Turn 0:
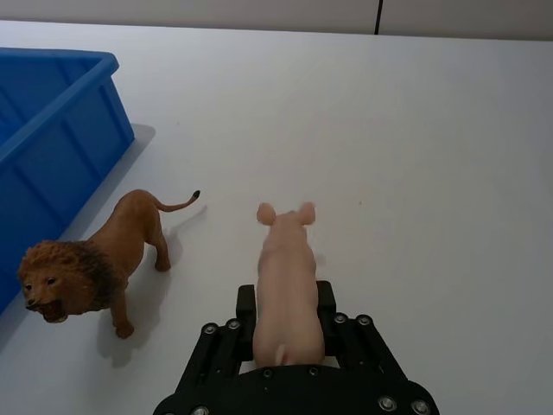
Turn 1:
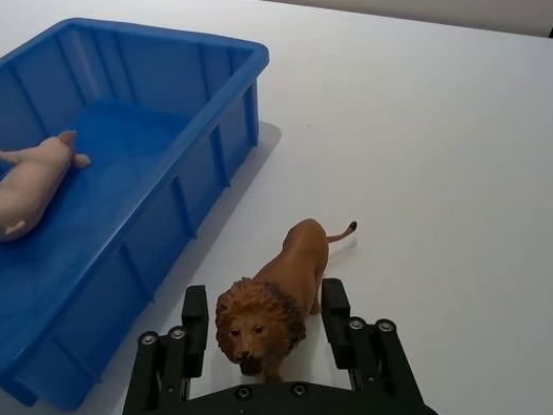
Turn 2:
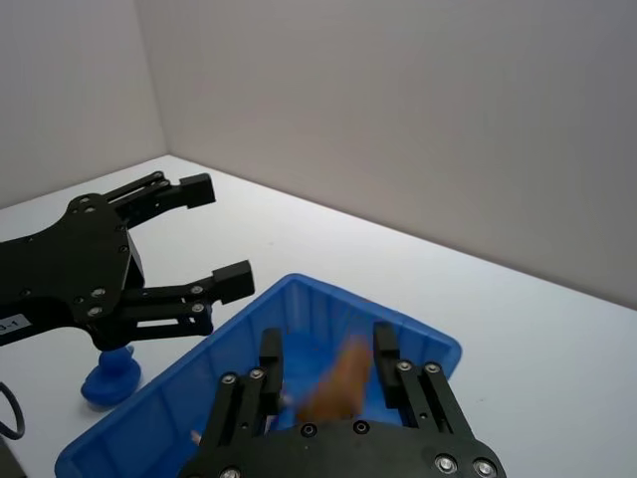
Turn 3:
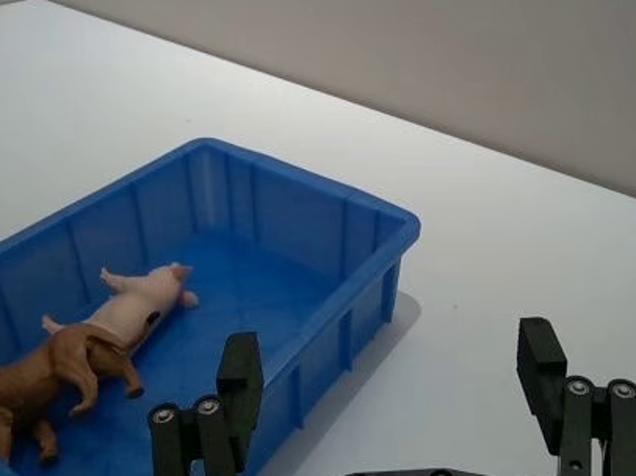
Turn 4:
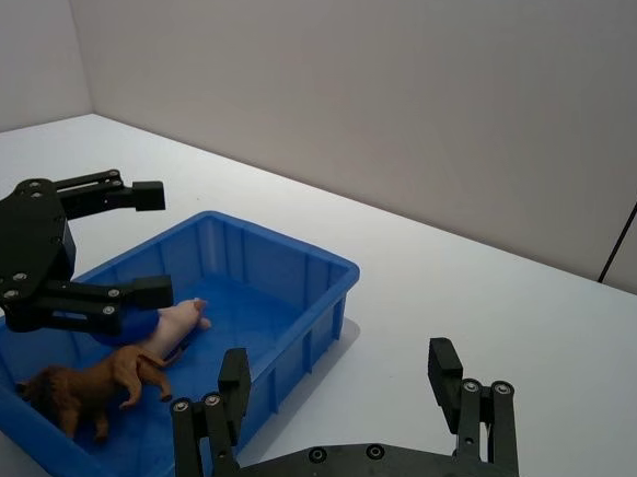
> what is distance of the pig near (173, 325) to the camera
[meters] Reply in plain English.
I'd estimate 0.359 m.
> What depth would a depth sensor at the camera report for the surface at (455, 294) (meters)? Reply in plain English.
Somewhere near 0.460 m.
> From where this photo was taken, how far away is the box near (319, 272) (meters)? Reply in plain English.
0.388 m from the camera.
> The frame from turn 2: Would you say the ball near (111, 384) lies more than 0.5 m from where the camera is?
No.
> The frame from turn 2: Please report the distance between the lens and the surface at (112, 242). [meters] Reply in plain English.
I'd estimate 0.194 m.
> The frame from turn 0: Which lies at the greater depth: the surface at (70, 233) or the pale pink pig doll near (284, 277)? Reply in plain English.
Probably the surface at (70, 233).
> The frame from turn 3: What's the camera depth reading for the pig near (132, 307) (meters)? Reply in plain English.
I'd say 0.363 m.
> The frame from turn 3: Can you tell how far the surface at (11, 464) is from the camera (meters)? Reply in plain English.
Around 0.320 m.
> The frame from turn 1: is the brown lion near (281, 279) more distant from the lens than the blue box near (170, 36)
No.
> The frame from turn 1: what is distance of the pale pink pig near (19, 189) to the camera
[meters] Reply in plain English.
Its depth is about 0.245 m.
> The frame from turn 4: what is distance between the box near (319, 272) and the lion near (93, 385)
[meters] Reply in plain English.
0.194 m or so.
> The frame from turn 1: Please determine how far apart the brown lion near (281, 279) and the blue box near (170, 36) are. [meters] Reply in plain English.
I'd say 0.209 m.
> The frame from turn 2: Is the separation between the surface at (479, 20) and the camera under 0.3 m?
No.
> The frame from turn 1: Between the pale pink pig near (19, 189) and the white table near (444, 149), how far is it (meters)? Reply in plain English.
Roughly 0.291 m in a straight line.
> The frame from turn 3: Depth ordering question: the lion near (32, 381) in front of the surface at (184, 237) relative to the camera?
Yes.
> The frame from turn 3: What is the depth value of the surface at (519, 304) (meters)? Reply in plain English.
Close to 0.413 m.
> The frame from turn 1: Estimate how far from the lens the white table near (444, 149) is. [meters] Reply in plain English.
Looks like 0.310 m.
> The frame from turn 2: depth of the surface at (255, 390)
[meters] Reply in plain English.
Roughly 0.138 m.
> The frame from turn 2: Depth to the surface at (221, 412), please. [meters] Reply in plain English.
Depth: 0.128 m.
